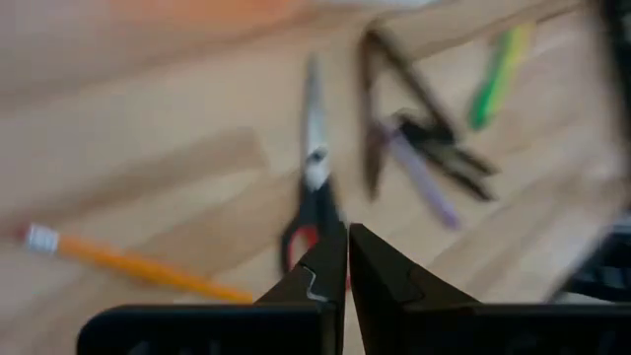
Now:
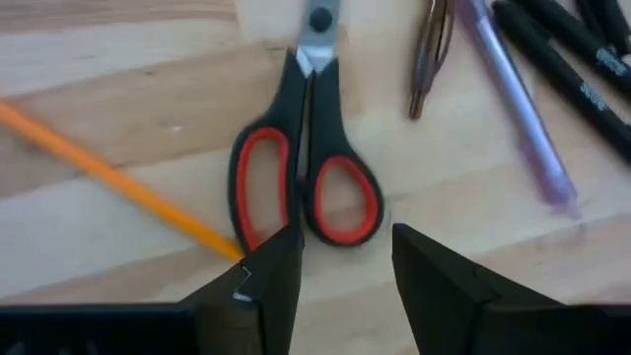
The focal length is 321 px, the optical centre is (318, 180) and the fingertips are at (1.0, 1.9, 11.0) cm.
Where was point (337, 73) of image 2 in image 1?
[329, 184]
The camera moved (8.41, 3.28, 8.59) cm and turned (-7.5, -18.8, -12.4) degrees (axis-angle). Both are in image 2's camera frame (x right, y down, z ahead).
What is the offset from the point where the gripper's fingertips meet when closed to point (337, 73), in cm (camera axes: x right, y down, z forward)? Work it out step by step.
In image 1: (329, 184)
Lens distortion: small
With the camera's turn undone = (329, 184) rotated by (7.5, 18.8, 12.4) degrees = (443, 155)
Parallax in x = 443 - 337 = 106 px
Pixels from centre = 443 - 318 = 125 px
Depth = (focal length * move right - pixels from centre * move ahead) / parallax = (321 * 8.41 - 125 * 8.59) / 106 = (2699.61 - 1073.75) / 106 = 1625.86 / 106 = 15.3 cm
Right of the camera = (x - centre x) * depth / focal length = (337 - 318) * 15.3 / 321 = 0.9 cm
Down from the camera = (y - centre y) * depth / focal length = (73 - 180) * 15.3 / 321 = -5.1 cm
Offset = (right, down, depth) - fingertips = (0.9, -5.1, 15.3) - (1.0, 1.9, 11.0) = (-0.1, -7.0, 4.3) cm
Is that point where the fingertips would close? no
